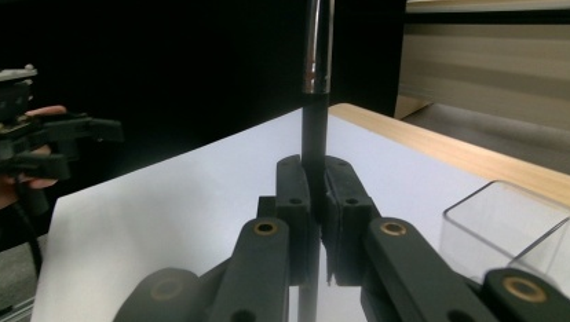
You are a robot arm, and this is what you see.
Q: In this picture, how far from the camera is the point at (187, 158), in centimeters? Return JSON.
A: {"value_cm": 53.4}
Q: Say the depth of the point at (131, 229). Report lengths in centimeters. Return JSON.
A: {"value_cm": 38.9}
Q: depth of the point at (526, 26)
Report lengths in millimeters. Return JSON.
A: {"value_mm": 1119}
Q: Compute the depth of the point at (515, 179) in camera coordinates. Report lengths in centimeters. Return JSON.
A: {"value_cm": 38.2}
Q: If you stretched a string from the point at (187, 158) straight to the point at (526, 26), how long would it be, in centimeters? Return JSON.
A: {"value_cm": 132.9}
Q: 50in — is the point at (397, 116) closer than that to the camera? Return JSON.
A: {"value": false}
